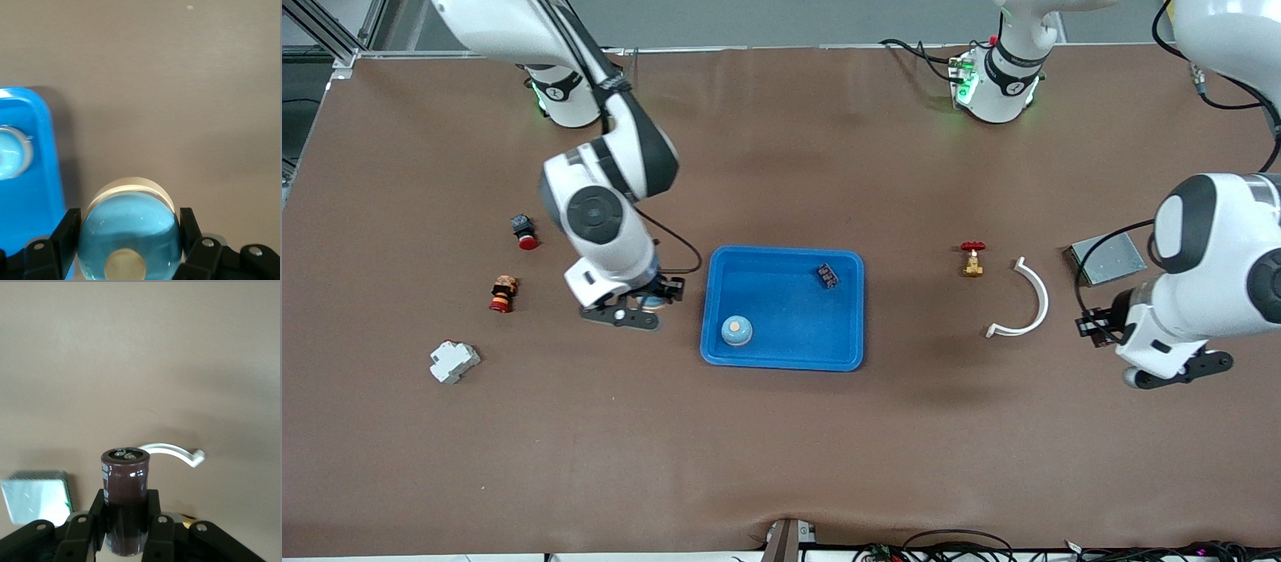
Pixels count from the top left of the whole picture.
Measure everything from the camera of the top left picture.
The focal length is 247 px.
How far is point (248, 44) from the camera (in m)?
0.30
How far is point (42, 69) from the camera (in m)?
0.29
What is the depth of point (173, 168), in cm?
32.4
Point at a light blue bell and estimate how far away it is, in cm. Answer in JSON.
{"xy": [130, 239], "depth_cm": 11.8}
